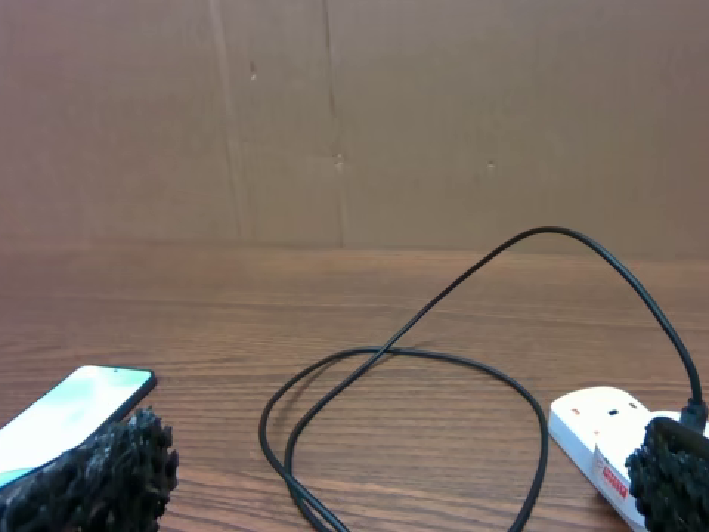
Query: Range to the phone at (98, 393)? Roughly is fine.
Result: Around 377 millimetres.
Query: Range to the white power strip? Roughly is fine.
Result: Around 317 millimetres.
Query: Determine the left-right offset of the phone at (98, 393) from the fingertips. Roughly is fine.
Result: For the phone at (98, 393): 249 millimetres left.
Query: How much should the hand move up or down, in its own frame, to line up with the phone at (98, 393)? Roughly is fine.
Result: You'd move 179 millimetres down.
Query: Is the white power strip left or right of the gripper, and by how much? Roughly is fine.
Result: About 125 millimetres right.
